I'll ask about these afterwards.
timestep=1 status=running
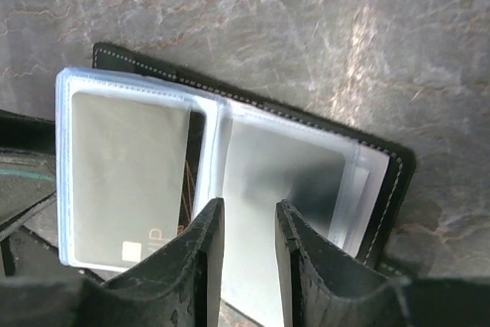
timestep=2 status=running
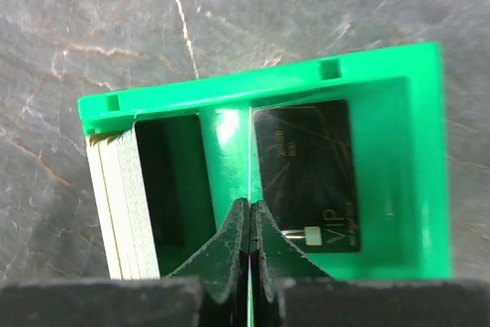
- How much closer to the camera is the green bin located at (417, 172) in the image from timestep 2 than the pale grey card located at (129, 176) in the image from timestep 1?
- 37 millimeters
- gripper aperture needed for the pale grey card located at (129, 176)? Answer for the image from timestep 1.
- approx. 46 millimeters
